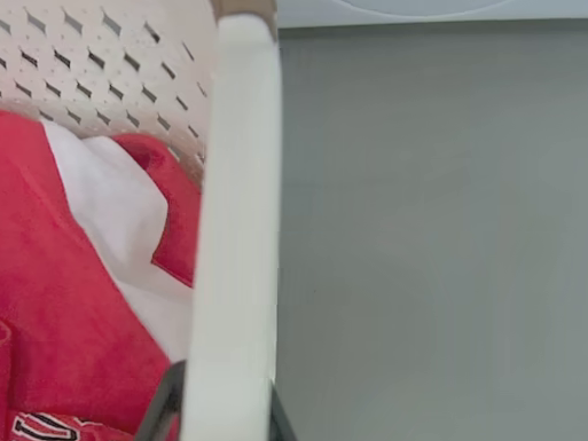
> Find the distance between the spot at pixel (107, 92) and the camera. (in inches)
approximately 7.0 in
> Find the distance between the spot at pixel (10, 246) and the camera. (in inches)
approximately 7.3 in
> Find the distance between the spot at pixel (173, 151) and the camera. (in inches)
approximately 7.8 in
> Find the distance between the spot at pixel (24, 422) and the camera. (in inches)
approximately 6.9 in
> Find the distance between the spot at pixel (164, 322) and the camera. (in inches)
approximately 7.3 in
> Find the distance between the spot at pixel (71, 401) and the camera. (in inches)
approximately 7.1 in
